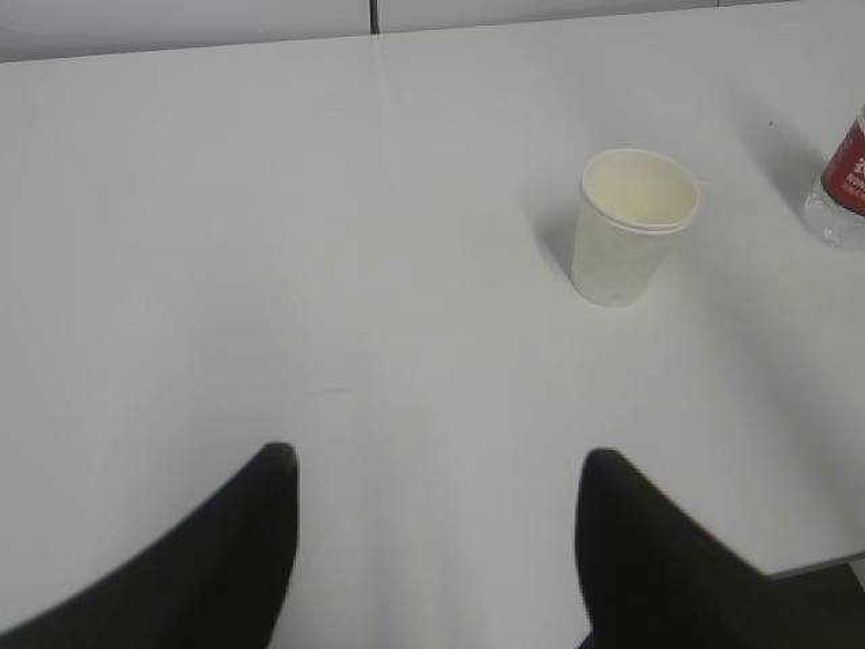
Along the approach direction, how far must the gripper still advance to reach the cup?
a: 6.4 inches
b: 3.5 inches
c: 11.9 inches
c: 11.9 inches
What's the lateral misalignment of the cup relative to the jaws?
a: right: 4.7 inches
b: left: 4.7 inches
a: right: 4.7 inches
